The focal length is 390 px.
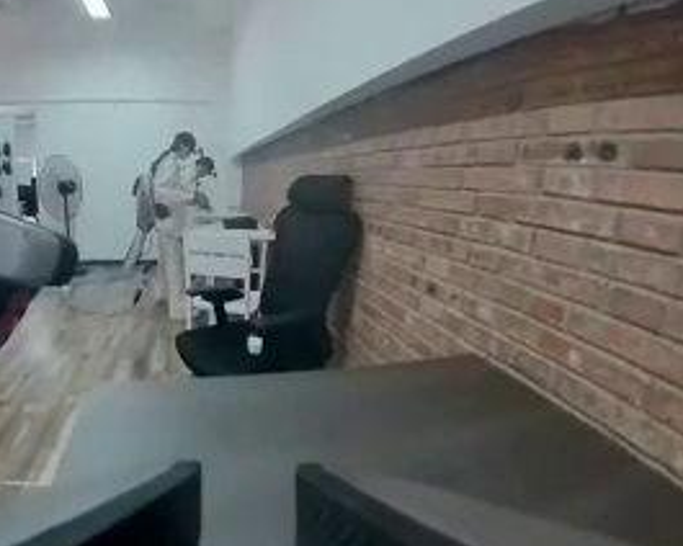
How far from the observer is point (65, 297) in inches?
126.28

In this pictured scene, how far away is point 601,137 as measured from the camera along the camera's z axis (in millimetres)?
618

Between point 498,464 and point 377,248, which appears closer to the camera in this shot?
point 498,464

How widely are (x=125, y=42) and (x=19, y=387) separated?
13.885 ft

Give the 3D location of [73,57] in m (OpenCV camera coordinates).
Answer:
(-3.156, -2.718, 3.650)

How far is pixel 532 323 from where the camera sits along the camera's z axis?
2.556ft

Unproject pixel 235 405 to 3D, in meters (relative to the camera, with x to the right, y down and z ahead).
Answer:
(-0.163, 0.215, 0.586)

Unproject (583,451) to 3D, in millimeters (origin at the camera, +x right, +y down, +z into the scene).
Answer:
(384, 269, 549)

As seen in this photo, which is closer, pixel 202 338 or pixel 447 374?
pixel 447 374

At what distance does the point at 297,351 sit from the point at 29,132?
15.507 feet

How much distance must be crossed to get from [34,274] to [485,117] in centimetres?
96.1

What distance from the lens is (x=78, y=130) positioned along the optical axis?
12.762 feet

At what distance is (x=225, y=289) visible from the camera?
6.102 ft

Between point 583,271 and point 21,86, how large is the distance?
5.672 metres

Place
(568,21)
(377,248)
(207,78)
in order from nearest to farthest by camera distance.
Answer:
1. (568,21)
2. (377,248)
3. (207,78)

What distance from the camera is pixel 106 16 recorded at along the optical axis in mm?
3272

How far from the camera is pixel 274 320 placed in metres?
1.277

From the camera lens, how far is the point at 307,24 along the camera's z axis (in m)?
1.617

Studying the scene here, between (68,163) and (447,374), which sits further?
(68,163)

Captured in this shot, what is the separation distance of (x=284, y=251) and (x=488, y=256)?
1.029m

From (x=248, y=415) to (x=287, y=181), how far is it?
7.197 ft

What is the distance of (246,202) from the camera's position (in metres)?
4.199

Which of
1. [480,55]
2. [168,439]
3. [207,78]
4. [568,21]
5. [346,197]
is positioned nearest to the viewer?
[168,439]
